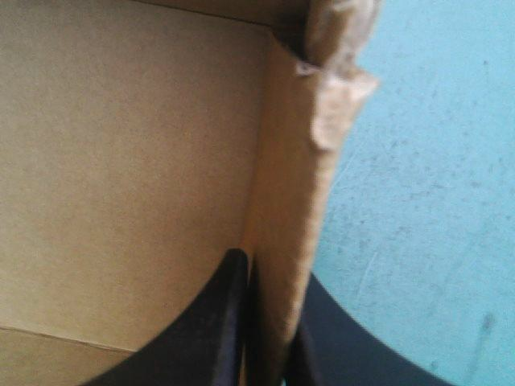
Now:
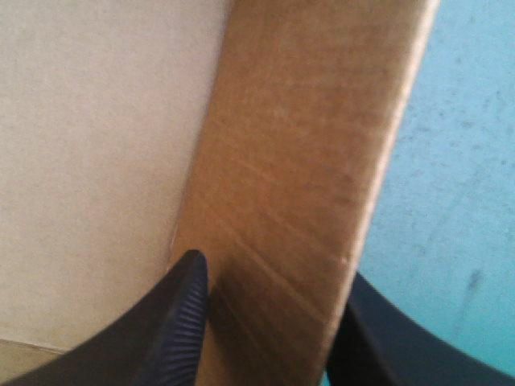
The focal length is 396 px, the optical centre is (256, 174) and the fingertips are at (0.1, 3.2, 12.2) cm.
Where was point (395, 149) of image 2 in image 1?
[414, 201]
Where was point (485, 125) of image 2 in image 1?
[491, 186]
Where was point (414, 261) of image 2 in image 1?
[432, 299]
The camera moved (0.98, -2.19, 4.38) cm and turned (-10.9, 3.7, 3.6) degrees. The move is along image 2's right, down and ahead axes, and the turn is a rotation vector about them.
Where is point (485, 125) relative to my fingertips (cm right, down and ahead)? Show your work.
Match in image 1: (491, 186)
Lens distortion: small
Corrected for the turn = (491, 186) rotated by (10.9, -3.7, -3.6) degrees = (459, 97)
Disparity in y = 97 - 125 = -28 px
Pixels from centre = 97 - 174 = -77 px
Depth = (focal length * move down - pixels from centre * move ahead) / disparity = (396 * (-2.19) - (-77) * 4.38) / (-28) = (-867.24 - (-337.26)) / (-28) = -529.98 / (-28) = 18.9 cm
Right of the camera = (x - centre x) * depth / focal length = (485 - 256) * 18.9 / 396 = 10.9 cm
Down from the camera = (y - centre y) * depth / focal length = (125 - 174) * 18.9 / 396 = -2.3 cm
Offset = (right, down, depth) - fingertips = (10.9, -2.3, 18.9) - (0.1, 3.2, 12.2) = (10.8, -5.5, 6.7) cm
Between the fingers? no
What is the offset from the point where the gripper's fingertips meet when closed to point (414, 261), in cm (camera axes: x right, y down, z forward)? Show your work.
Match in image 1: (432, 299)
Lens distortion: small
Corrected for the turn = (432, 299) rotated by (10.9, -3.7, -3.6) degrees = (401, 208)
Disparity in y = 208 - 261 = -53 px
Pixels from centre = 208 - 174 = 34 px
Depth = (focal length * move down - pixels from centre * move ahead) / disparity = (396 * (-2.19) - 34 * 4.38) / (-53) = (-867.24 - 148.92) / (-53) = -1016.16 / (-53) = 19.2 cm
Right of the camera = (x - centre x) * depth / focal length = (414 - 256) * 19.2 / 396 = 7.7 cm
Down from the camera = (y - centre y) * depth / focal length = (261 - 174) * 19.2 / 396 = 4.2 cm
Offset = (right, down, depth) - fingertips = (7.7, 4.2, 19.2) - (0.1, 3.2, 12.2) = (7.6, 1.0, 7.0) cm
Between the fingers? no
